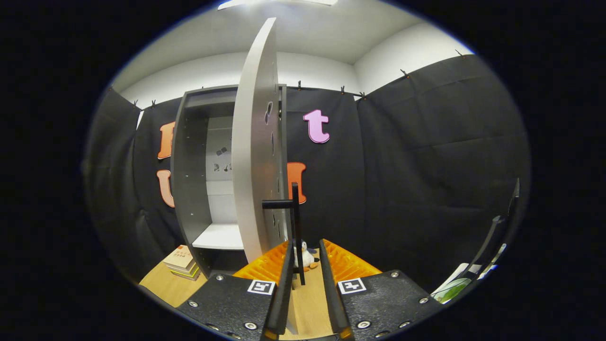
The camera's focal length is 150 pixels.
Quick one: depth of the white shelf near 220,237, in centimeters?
46.8 centimeters

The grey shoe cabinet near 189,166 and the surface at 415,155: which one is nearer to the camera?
The grey shoe cabinet near 189,166

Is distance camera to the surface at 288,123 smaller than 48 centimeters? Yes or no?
No

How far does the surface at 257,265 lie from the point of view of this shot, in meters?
0.093 meters

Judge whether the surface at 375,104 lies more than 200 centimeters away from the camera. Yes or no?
No

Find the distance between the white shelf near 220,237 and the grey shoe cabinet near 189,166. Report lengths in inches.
12.6 inches

